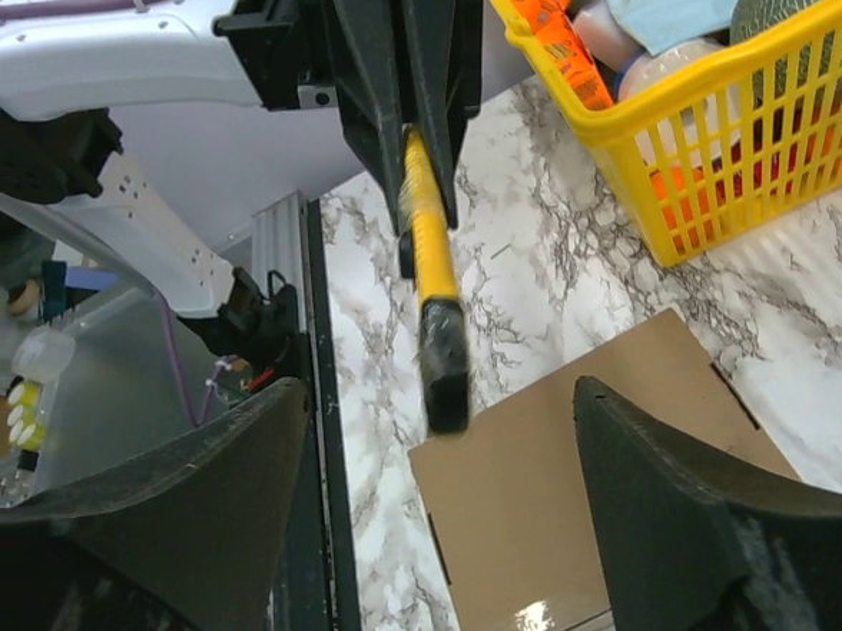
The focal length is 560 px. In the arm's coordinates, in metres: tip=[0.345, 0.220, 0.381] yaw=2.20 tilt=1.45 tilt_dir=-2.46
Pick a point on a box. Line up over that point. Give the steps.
Box: pixel (537, 505)
Going straight down, the gripper lands at: (651, 573)
Error right in the image ≈ -0.068 m
Error up in the image ≈ 0.044 m
Image right, in the arm's axes = (cos(yaw), sin(yaw)) = (cos(2.20), sin(2.20)) = (-0.589, 0.808)
Image up, in the arm's axes = (-sin(yaw), cos(yaw)) = (-0.808, -0.589)
Move = error right × image right + error up × image up = -0.068 × (-0.589, 0.808) + 0.044 × (-0.808, -0.589) = (0.004, -0.081) m
Target = tip + move = (0.345, 0.220) + (0.004, -0.081) = (0.349, 0.139) m
Distance to move = √(0.004² + (-0.081)²) = 0.081 m
Lined up before moving (within 0.02 m)? 0.081 ≥ 0.02, so no
